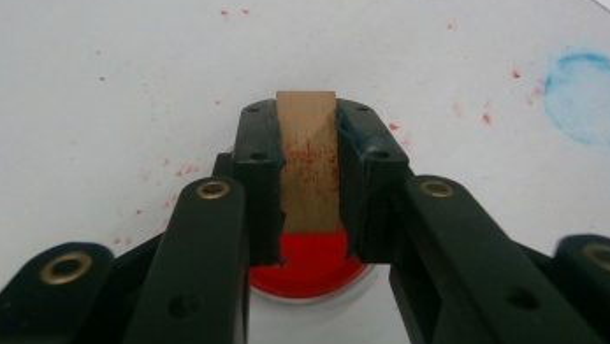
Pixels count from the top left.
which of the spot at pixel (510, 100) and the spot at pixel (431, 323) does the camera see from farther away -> spot at pixel (510, 100)
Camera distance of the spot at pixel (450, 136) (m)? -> 0.185
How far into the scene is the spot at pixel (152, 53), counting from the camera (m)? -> 0.194
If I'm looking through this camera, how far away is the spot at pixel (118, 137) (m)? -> 0.181
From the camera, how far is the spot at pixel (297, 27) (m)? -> 0.200
